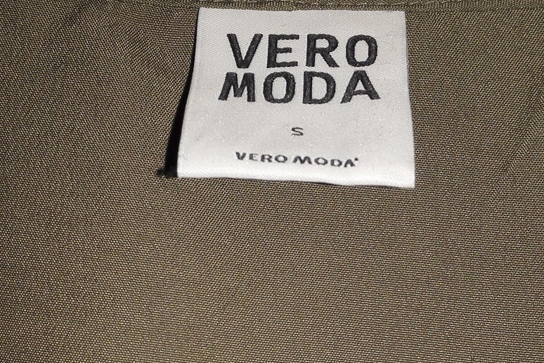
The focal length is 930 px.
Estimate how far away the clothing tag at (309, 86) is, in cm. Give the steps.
Opposite edges: (184, 105), (411, 105)
Real span ≈ 4.3 cm
Span in the image = 411 - 184 = 227 px
Distance from the camera = focal length · real span / span in the image = 930 · 4.3 / 227 = 17.6 cm
